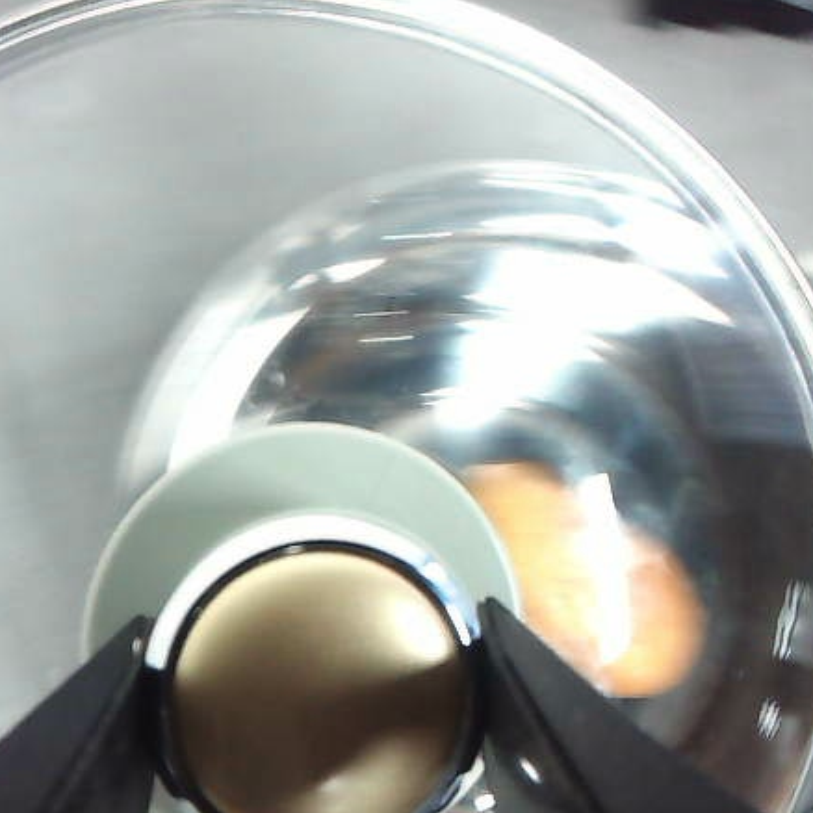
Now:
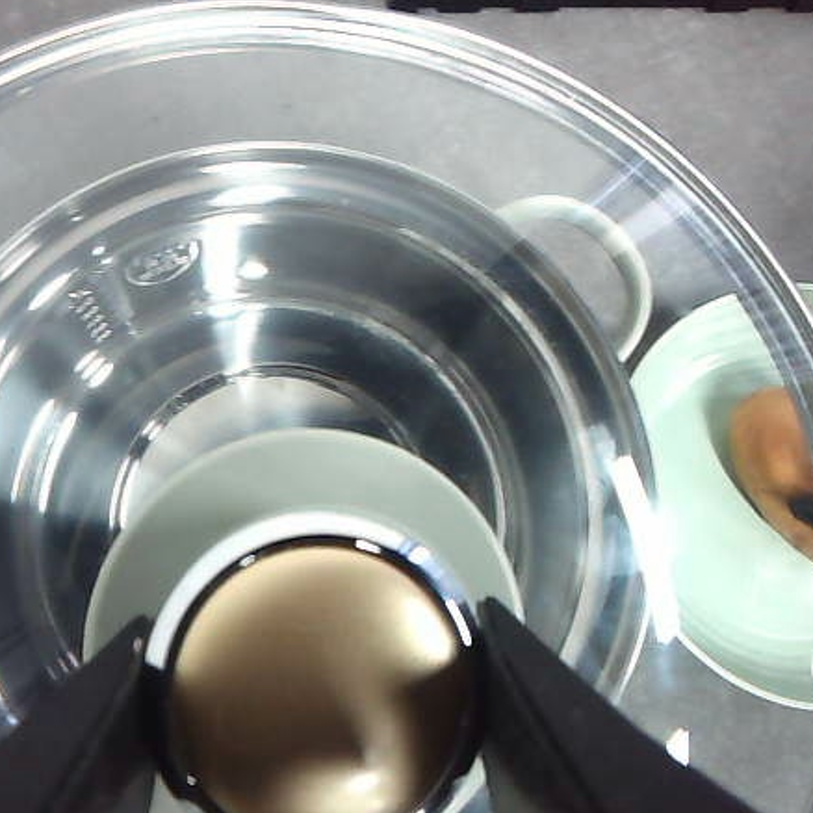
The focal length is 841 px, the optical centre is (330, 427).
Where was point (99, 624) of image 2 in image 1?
moved
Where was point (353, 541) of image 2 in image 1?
moved
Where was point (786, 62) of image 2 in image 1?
out of view
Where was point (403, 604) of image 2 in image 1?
moved
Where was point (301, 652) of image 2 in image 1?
moved
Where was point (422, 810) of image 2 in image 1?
moved
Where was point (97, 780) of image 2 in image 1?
on the gripper
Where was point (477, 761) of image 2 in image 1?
on the gripper
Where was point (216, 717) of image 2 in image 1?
moved
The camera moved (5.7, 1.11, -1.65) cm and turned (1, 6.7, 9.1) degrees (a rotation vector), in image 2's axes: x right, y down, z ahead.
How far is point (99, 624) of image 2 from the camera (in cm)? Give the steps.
In image 1: it moved, so can't triangulate
Depth: about 13.1 cm
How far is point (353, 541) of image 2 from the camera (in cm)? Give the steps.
In image 1: it moved, so can't triangulate
Depth: about 11.2 cm
